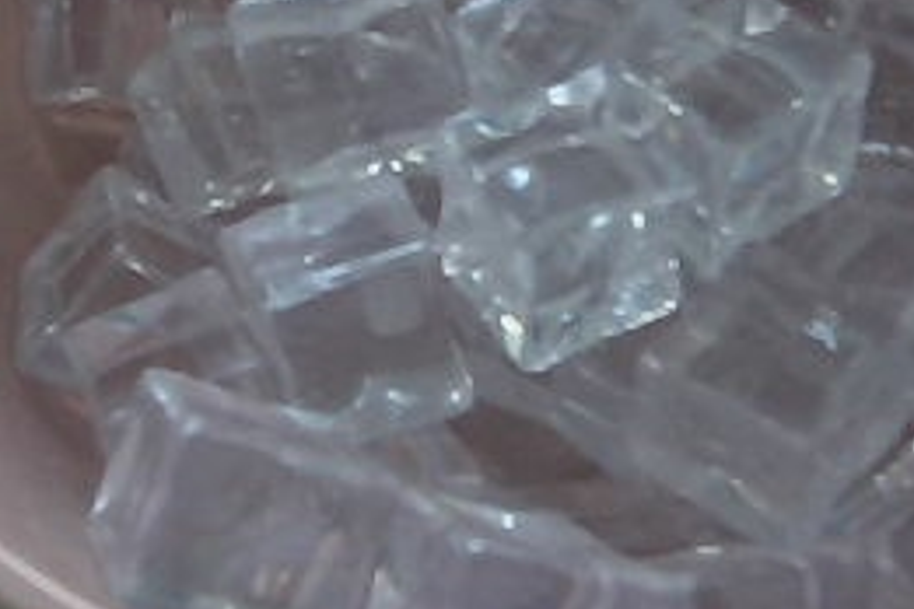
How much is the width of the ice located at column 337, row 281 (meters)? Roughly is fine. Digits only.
0.02
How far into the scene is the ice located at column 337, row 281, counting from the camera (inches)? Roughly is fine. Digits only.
7
